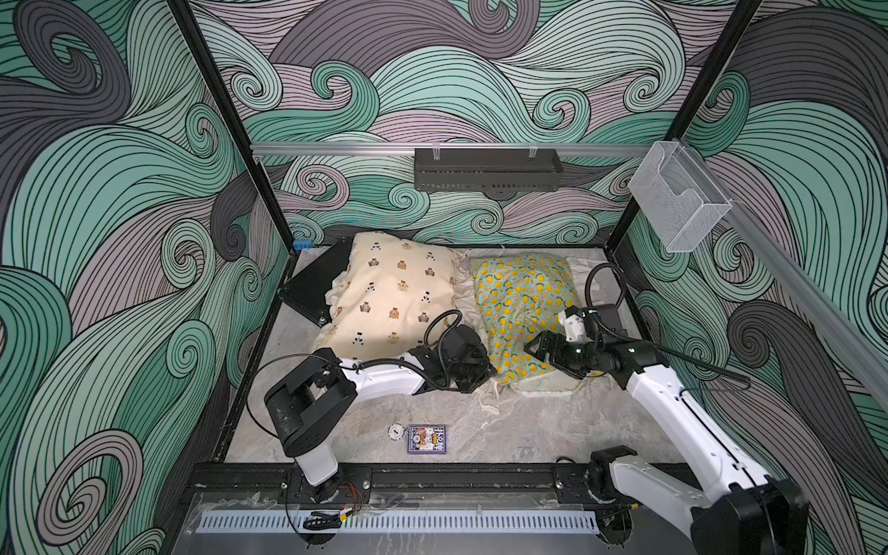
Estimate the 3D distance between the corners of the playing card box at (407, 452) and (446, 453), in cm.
9.2
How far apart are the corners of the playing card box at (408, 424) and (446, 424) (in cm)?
9.2
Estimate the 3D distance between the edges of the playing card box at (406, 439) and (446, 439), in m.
0.095
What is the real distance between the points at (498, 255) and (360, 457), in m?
0.767
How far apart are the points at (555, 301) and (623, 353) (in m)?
0.427
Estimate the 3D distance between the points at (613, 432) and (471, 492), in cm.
37.7
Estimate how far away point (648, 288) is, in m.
1.078
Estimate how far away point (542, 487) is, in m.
0.758
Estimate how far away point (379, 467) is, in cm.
78.0
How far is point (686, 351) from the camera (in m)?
0.919
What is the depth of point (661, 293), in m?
1.018
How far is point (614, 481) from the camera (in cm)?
62.5
